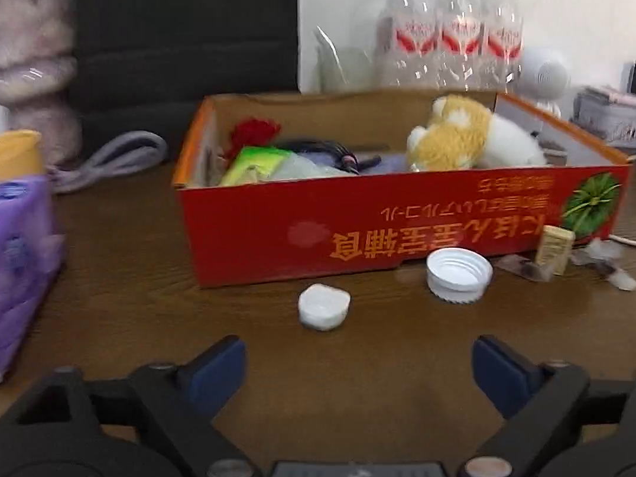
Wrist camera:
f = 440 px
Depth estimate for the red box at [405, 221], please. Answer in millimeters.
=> about 277 millimeters
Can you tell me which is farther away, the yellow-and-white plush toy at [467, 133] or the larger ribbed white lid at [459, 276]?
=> the yellow-and-white plush toy
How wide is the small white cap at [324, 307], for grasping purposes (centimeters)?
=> about 2.9 centimeters
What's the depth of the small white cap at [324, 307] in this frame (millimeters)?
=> about 247 millimeters
